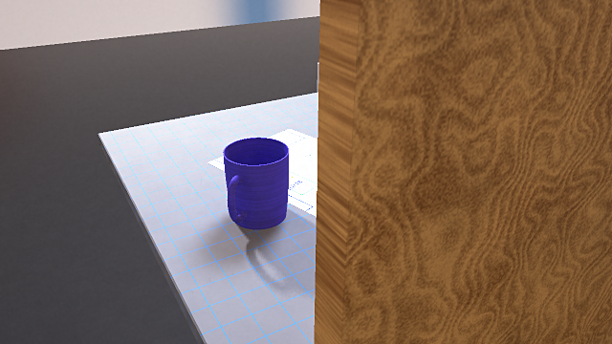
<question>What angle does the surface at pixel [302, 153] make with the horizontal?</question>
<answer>approximately 0 deg</answer>
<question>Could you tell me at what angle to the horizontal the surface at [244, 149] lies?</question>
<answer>approximately 89 deg</answer>
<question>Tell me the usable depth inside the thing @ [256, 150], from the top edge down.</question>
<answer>approximately 102 mm</answer>
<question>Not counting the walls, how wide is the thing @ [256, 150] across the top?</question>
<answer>approximately 87 mm</answer>
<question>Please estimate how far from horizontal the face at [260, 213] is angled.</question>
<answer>approximately 85 deg</answer>
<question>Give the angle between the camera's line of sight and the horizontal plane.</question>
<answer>approximately 28 deg</answer>
